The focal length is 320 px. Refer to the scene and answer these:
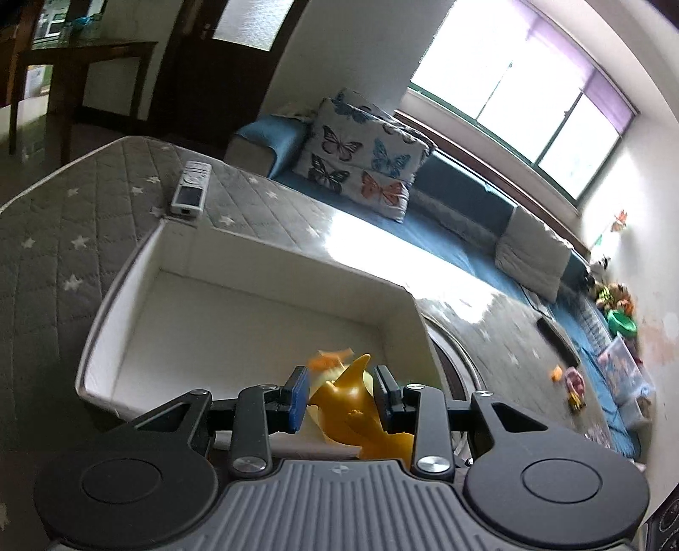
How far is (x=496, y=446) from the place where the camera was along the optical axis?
6.4cm

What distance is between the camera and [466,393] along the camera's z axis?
1.270 ft

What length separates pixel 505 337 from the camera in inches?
21.20

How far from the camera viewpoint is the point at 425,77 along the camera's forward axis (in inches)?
79.98

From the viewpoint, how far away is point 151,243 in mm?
233

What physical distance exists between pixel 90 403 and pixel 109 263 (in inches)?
8.32

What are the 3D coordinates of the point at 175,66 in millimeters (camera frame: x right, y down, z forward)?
(-1198, -1669, 1560)

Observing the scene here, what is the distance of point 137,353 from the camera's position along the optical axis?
0.227 m

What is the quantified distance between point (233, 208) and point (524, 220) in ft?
6.313

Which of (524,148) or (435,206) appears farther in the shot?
(524,148)

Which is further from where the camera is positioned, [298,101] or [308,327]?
[298,101]

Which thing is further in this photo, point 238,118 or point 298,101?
point 238,118

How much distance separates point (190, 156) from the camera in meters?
0.511

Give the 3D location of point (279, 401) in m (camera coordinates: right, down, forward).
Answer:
(-0.023, 0.037, 0.109)

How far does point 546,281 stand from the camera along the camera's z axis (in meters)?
1.834

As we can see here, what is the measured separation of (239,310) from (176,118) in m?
2.358

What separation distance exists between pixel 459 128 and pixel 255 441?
2.660 meters

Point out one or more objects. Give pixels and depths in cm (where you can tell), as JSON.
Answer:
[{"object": "yellow rubber duck toy", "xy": [354, 407], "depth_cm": 14.5}, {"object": "grey quilted tabletop", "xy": [51, 237]}]
